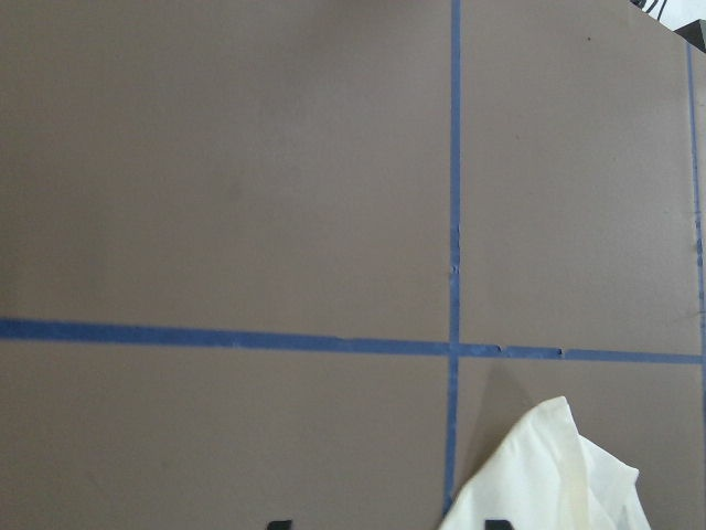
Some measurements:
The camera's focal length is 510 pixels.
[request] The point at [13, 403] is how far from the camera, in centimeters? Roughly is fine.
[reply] About 23 cm.
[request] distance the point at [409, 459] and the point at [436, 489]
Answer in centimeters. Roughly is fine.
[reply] The distance is about 3 cm.
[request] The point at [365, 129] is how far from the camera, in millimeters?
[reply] I'd estimate 358 mm.
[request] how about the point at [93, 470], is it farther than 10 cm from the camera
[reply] Yes
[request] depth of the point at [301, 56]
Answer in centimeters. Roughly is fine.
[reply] Its depth is about 34 cm.
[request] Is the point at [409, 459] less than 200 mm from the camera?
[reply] No
